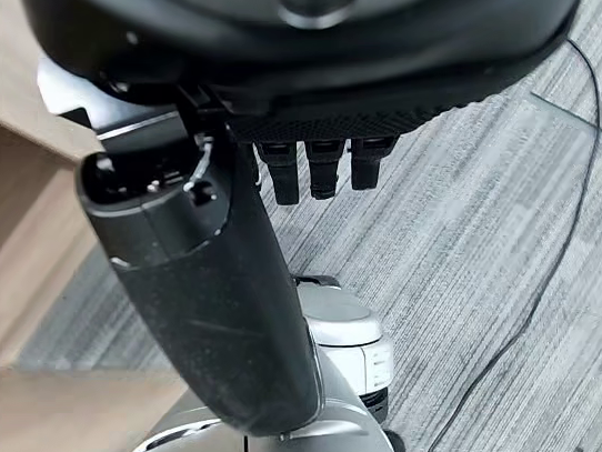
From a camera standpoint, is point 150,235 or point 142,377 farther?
point 142,377

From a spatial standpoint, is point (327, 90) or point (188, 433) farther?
point (188, 433)

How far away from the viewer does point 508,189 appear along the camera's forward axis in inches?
23.27

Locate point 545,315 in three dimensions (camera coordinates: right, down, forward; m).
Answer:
(0.390, 0.144, 0.551)

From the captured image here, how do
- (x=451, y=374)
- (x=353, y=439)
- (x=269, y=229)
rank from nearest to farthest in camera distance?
(x=269, y=229) < (x=353, y=439) < (x=451, y=374)

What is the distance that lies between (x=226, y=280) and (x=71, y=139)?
486mm

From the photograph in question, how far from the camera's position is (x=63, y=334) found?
0.614m

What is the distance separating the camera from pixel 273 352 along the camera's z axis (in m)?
0.095

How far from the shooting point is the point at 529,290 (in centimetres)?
55.9

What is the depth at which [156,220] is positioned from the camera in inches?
2.69

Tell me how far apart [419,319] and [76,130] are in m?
0.597

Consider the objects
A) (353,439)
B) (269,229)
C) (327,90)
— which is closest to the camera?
(327,90)

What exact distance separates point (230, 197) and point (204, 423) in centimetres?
16.2

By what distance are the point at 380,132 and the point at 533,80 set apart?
71.6 cm

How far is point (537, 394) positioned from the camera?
0.535 meters

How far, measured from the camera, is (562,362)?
0.538 m

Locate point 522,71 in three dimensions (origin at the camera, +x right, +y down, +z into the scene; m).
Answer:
(0.040, -0.028, 0.063)

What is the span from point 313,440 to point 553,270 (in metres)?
0.572

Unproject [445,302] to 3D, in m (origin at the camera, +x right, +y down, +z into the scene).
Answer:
(0.242, 0.128, 0.571)

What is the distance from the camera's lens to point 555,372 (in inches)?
21.11

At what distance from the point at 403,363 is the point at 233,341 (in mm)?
553

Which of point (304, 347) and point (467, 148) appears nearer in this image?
point (304, 347)

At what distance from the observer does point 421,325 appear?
0.572 m
